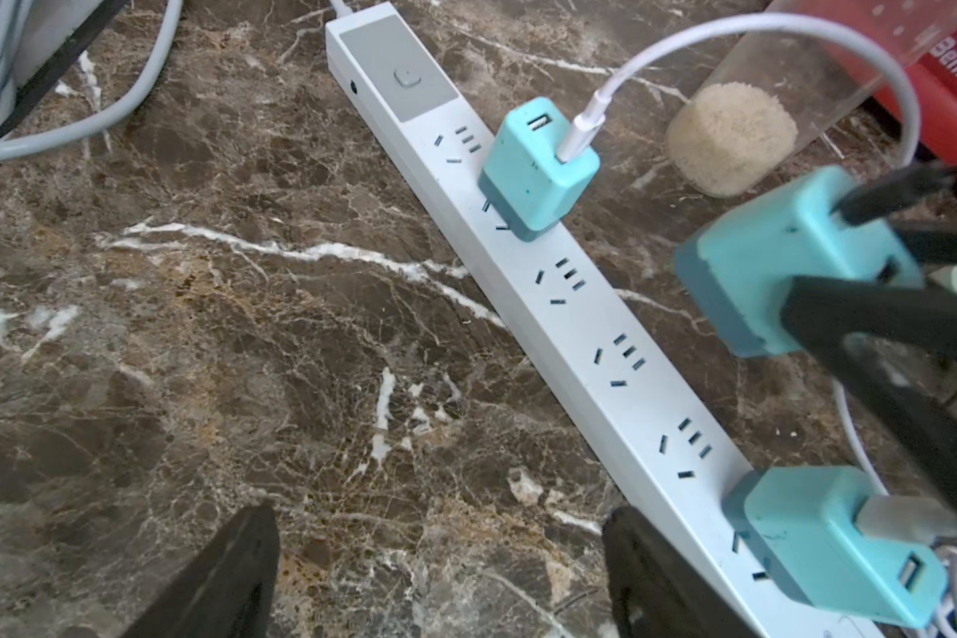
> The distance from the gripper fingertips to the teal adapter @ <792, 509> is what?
13.5 cm
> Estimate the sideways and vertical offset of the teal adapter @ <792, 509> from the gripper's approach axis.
12.1 cm right, 4.5 cm down
